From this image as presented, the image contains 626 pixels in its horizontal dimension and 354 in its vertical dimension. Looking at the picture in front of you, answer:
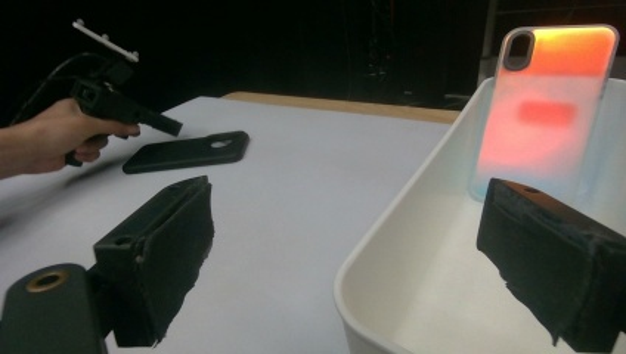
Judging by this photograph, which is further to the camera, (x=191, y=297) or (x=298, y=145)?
(x=298, y=145)

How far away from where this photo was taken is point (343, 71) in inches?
60.93

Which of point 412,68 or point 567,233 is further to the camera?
point 412,68

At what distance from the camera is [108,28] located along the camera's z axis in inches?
41.50

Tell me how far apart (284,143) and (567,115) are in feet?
1.012

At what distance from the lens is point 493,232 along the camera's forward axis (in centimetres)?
8.9

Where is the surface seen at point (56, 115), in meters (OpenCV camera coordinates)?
(-0.306, -0.072, 0.381)

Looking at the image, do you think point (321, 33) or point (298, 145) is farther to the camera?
point (321, 33)

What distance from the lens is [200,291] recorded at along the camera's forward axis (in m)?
0.243

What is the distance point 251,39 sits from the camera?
152.5cm

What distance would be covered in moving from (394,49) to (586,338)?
2.127 metres

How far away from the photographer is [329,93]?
5.331ft

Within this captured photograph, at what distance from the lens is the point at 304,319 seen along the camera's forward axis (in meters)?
0.211

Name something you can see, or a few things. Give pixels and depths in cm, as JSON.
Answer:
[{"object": "gradient-coloured phone case", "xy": [545, 111], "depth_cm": 25.1}, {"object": "black case", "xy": [188, 151], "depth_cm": 44.3}]

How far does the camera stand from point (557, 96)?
0.807ft

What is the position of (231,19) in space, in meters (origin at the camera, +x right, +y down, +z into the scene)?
(-0.378, -0.727, 1.485)

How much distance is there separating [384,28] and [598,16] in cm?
100.6

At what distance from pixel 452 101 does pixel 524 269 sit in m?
2.158
